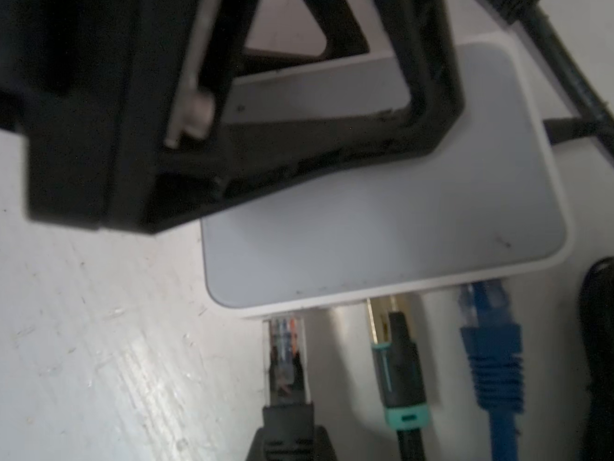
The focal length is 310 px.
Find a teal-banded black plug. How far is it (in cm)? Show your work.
Position in the image: (396, 357)
Edges: (375, 367), (418, 359)
Span in the image = sqrt((418 - 375)^2 + (367 - 359)^2) = 44 px
Physical span ≈ 1.2 cm
Depth = focal length * physical span / span in the image = 310 * 1.2 / 44 = 8.5 cm
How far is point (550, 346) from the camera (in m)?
0.10
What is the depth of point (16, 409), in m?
0.11
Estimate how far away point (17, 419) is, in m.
0.10
